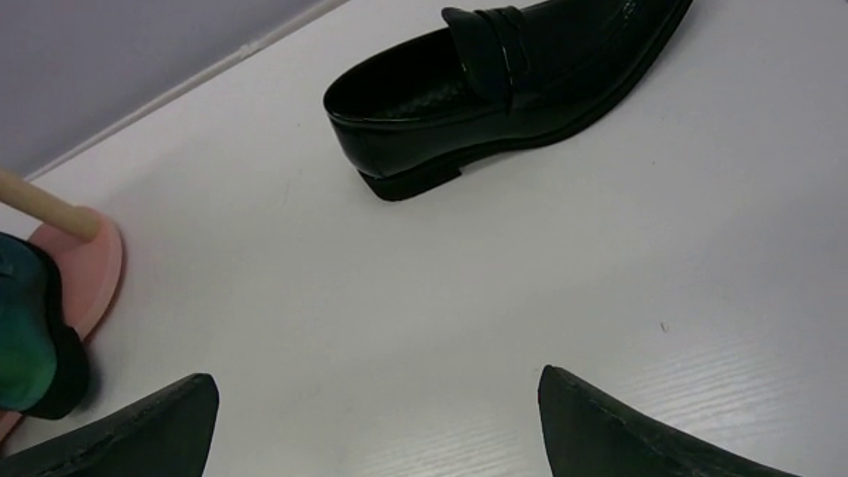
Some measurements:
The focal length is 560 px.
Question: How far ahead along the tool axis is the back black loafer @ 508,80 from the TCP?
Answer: Approx. 11.8 inches

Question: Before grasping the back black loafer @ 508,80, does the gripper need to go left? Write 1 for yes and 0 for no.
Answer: 0

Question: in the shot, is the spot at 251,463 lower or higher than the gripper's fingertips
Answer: Lower

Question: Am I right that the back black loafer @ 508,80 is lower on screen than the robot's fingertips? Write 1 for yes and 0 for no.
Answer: 0

